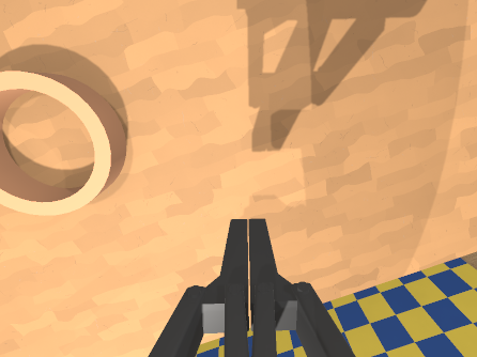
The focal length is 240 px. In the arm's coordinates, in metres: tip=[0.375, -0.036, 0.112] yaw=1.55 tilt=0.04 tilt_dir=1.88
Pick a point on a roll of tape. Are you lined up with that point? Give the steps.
Roll of tape: pixel (16, 181)
Spot straight below the gripper: (244, 188)
Gap right in the picture ≈ -0.164 m
Gap up in the picture ≈ 0.018 m
Picture right, in the arm's axes = (cos(yaw), sin(yaw)) = (cos(1.55), sin(1.55)) = (0.021, 1.000)
Picture up, in the arm's axes = (-sin(yaw), cos(yaw)) = (-1.000, 0.021)
Move = gap right × picture right + gap up × picture up = -0.164 × (0.021, 1.000) + 0.018 × (-1.000, 0.021) = (-0.021, -0.164) m
Goal = tip + move = (0.375, -0.036) + (-0.021, -0.164) = (0.354, -0.200) m
Distance to move = √((-0.021)² + (-0.164)²) = 0.165 m
Lined up (within 0.02 m)? 0.165 ≥ 0.02, so no
